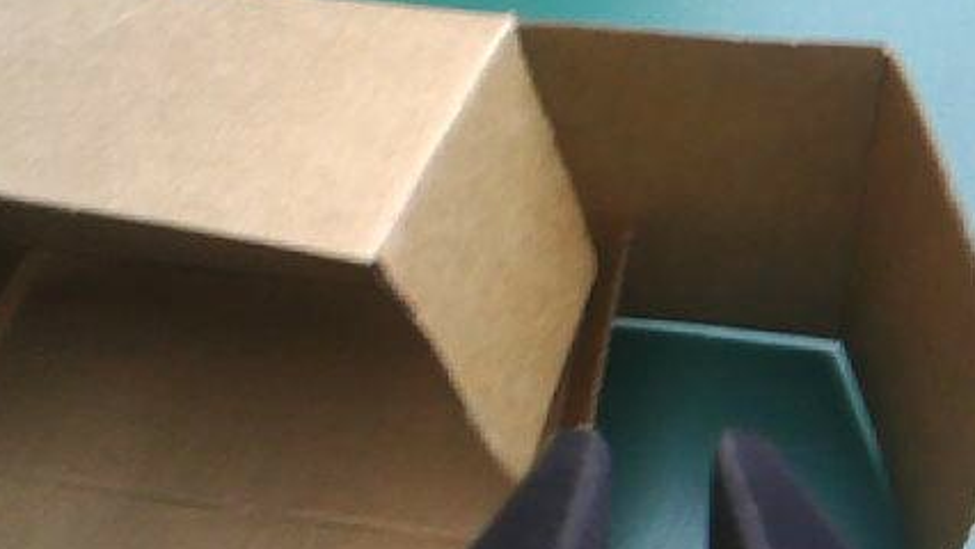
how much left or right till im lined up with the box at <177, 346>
About 0.186 m left.
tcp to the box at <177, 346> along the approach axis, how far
About 0.296 m along the axis.
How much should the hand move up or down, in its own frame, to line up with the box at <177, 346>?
Shift 0.134 m down.
